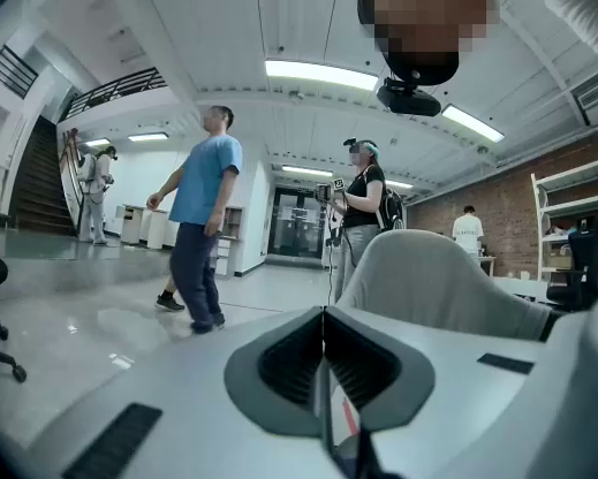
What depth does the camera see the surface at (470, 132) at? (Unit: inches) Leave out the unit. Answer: 72.2
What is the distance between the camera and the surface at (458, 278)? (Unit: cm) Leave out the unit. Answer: 29.8
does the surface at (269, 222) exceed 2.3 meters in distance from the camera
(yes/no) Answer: Yes
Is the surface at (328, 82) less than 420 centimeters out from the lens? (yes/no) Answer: Yes
